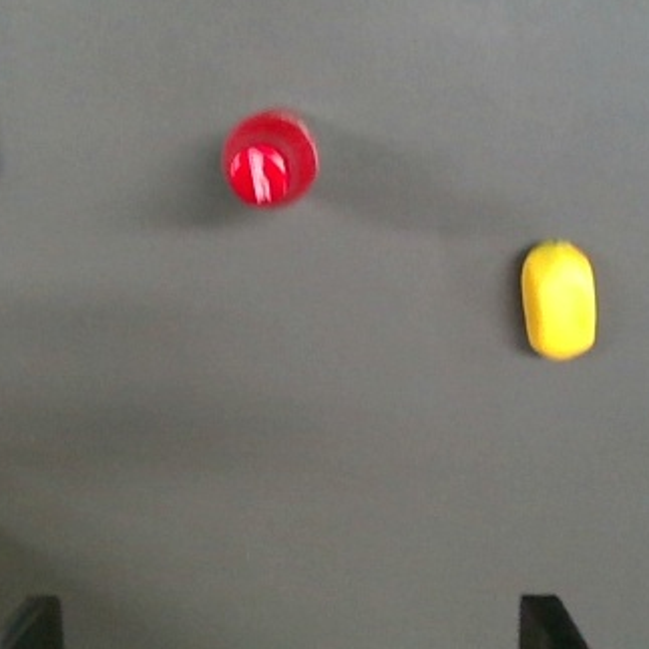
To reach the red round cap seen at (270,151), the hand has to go left.
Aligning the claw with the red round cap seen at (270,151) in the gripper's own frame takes 1 inch to the left and 5 inches up.
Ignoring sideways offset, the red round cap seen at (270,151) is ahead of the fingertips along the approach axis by 8 inches.
